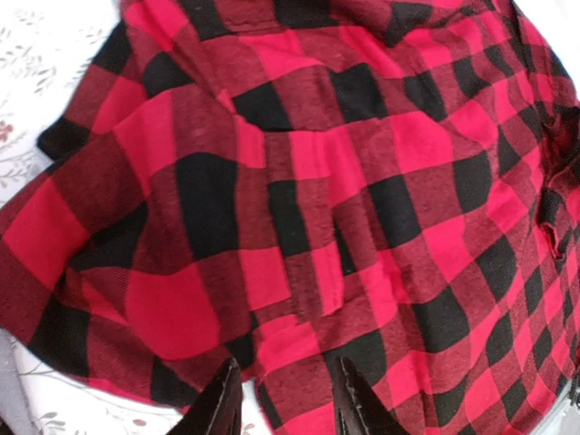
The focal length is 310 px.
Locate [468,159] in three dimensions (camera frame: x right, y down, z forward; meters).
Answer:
(0.127, -0.041, 0.193)

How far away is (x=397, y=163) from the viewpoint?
18.8 cm

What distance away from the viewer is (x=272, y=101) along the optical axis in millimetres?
163

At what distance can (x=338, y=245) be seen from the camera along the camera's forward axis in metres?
0.176

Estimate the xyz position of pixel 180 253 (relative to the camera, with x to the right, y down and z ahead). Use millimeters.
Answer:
(-41, 14, 112)

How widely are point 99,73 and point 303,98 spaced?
0.391ft

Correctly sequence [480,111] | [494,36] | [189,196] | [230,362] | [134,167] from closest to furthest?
[230,362] → [189,196] → [134,167] → [480,111] → [494,36]

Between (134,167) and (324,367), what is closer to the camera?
(134,167)

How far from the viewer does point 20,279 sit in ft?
0.323

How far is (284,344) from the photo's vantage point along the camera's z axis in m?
0.165

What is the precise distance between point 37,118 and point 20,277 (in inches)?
3.60

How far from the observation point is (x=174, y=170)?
113 millimetres

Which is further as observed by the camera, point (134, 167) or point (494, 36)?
point (494, 36)

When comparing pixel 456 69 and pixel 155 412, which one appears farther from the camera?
pixel 456 69

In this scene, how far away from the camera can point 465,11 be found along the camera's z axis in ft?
0.780

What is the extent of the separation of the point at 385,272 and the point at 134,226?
140 mm

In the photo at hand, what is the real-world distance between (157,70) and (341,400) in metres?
0.154

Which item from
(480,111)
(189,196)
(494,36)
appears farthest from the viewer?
(494,36)

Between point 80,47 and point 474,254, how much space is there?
301 mm

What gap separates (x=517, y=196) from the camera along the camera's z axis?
0.727 feet

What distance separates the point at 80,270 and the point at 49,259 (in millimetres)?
20

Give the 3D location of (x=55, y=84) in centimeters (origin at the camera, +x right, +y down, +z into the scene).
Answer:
(-13.6, -7.7, 13.3)

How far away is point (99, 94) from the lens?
0.141 m
